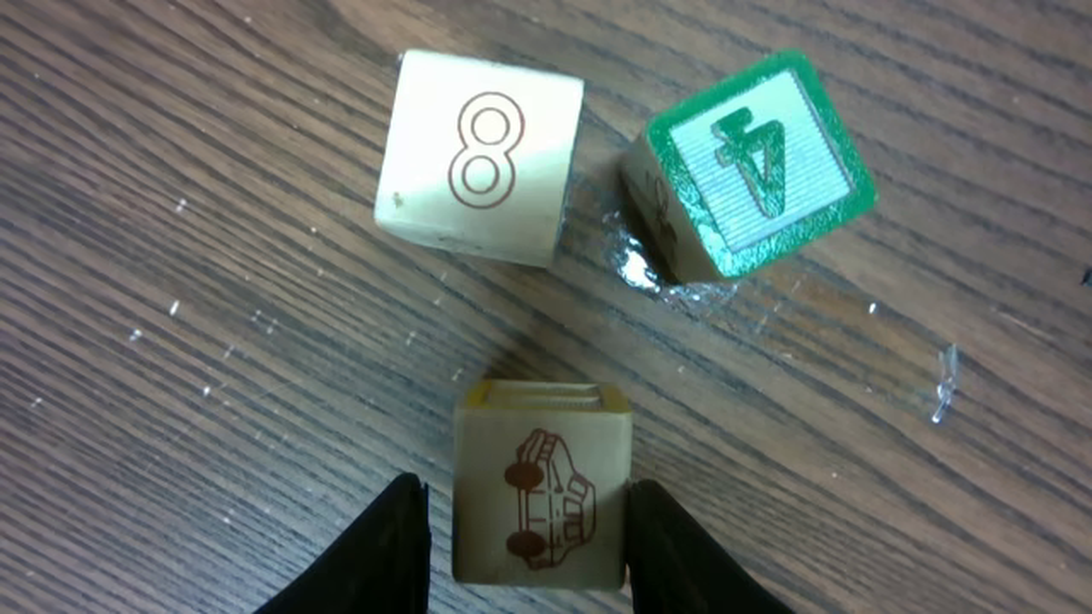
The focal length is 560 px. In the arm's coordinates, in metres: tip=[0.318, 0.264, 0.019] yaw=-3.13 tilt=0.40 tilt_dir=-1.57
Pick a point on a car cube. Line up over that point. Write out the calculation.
Car cube: at (538, 486)
Going straight down, the gripper lands at: (539, 507)
Gap right in the picture ~ -0.001 m
Gap up in the picture ~ 0.007 m
Picture right, in the arm's axes = (cos(yaw), sin(yaw)) = (cos(-3.13), sin(-3.13)) = (-1.000, -0.012)
Picture up, in the arm's axes = (-sin(yaw), cos(yaw)) = (0.012, -1.000)
Move = gap right * picture right + gap up * picture up = -0.001 * (-1.000, -0.012) + 0.007 * (0.012, -1.000) = (0.001, -0.007) m
Goal = tip + move = (0.318, 0.264) + (0.001, -0.007) = (0.319, 0.257) m
Length of the move = sqrt(0.001**2 + (-0.007)**2) = 0.007 m
Lined up before the move (within 0.02 m)? 0.007 < 0.02, so yes
